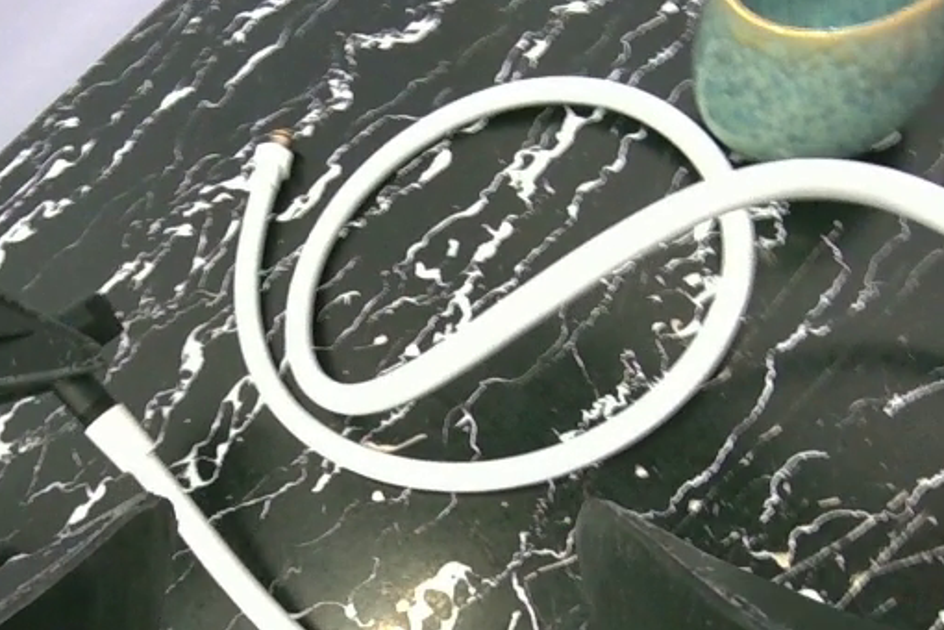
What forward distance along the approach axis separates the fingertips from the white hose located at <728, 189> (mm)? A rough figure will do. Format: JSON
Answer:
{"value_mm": 134}
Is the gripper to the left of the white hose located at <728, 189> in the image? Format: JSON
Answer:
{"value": true}
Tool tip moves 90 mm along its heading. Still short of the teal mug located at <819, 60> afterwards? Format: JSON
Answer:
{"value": true}
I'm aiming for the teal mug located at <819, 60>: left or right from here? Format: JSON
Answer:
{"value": "right"}
